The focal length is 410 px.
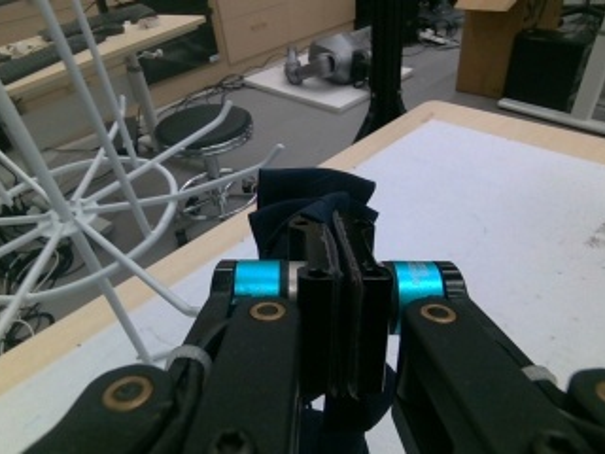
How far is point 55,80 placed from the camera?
1.134 metres

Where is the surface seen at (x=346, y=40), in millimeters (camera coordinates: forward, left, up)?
(2341, -251, 1061)

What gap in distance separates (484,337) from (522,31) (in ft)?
7.595

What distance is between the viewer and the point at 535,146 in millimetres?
581

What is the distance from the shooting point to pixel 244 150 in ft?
6.701

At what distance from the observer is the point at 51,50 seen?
50.68 inches

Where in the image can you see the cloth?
(312, 203)

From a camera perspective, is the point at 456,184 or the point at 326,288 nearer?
the point at 326,288

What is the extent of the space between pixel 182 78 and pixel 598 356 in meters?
2.705

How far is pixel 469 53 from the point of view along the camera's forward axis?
2114 mm

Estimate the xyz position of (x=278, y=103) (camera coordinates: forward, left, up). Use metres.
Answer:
(2.465, 0.144, 0.745)

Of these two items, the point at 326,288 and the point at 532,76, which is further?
the point at 532,76

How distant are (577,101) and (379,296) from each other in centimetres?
222.3

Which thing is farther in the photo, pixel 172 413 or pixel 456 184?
pixel 456 184

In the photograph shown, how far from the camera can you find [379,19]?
134.4 cm

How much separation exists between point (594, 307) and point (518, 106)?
1.939 m

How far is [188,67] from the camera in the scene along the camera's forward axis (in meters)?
2.647

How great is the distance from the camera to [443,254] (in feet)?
1.420
